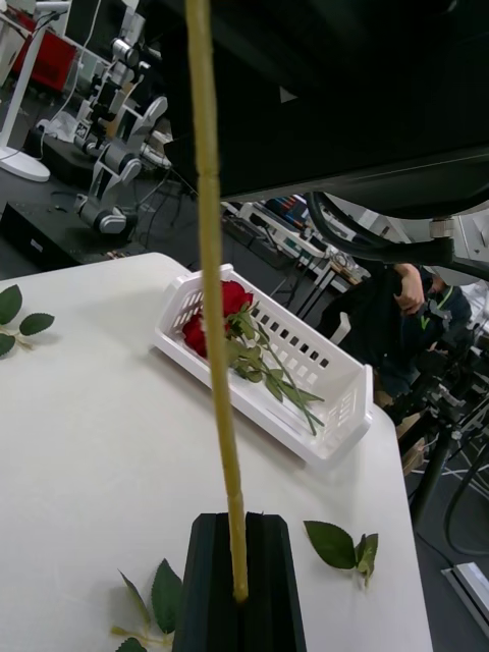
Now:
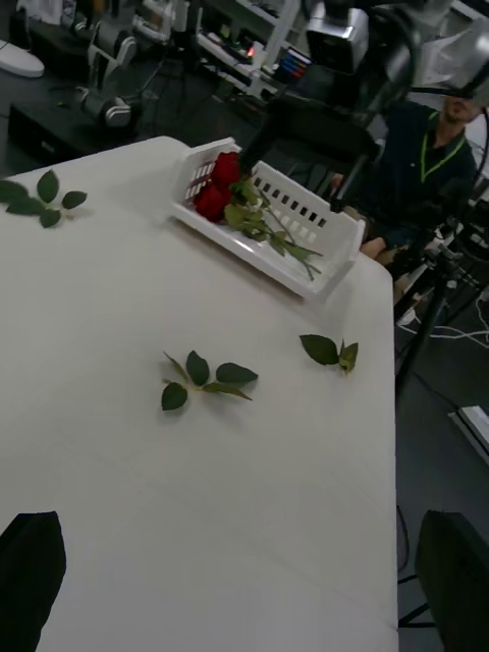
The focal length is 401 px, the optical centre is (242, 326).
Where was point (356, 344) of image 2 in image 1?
[375, 536]
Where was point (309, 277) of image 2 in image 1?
[310, 430]
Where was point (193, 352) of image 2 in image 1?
[164, 564]
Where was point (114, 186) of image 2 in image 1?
[92, 307]
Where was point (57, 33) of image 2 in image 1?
[69, 149]
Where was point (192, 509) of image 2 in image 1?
out of view
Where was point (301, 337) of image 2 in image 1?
[305, 524]
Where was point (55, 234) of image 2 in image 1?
[3, 368]
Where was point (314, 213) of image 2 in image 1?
[315, 352]
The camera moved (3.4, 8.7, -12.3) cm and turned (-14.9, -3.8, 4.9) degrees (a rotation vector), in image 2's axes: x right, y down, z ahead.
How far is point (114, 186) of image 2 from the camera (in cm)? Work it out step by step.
Match in image 1: (92, 307)
Lens distortion: small
Without the rotation = (92, 307) rotated by (14.9, 3.8, -4.9) degrees = (110, 213)
Shift in y = 213 - 186 = 27 px
Pixels from centre = 213 - 326 = -113 px
Depth = (focal length · move down - pixels from centre · move ahead) / shift = (401 · 8.7 - (-113) · (-12.3)) / 27 = (3488.7 - 1389.9) / 27 = 2098.8 / 27 = 77.7 cm
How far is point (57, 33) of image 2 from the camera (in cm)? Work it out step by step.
Match in image 1: (69, 149)
Lens distortion: too large to triangulate
Depth by eye ≈ 338.4 cm
